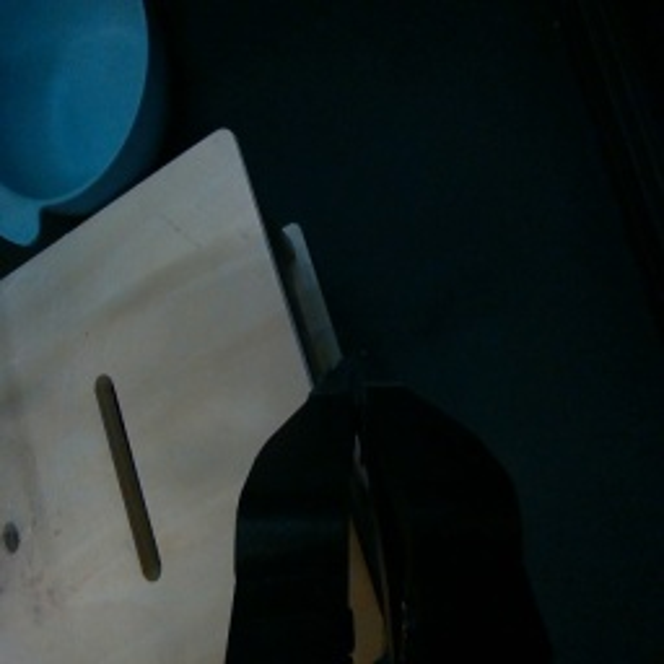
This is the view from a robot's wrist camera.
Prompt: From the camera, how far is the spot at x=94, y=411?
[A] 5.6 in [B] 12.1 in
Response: [A] 5.6 in

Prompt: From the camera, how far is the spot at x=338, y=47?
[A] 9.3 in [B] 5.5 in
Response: [A] 9.3 in

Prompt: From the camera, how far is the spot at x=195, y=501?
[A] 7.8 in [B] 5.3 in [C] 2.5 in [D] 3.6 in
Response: [B] 5.3 in

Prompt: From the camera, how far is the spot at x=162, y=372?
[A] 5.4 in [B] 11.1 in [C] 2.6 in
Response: [A] 5.4 in

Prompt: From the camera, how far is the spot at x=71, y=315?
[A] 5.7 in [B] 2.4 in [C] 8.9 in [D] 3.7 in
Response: [A] 5.7 in

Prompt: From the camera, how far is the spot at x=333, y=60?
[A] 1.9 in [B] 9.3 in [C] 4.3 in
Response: [B] 9.3 in

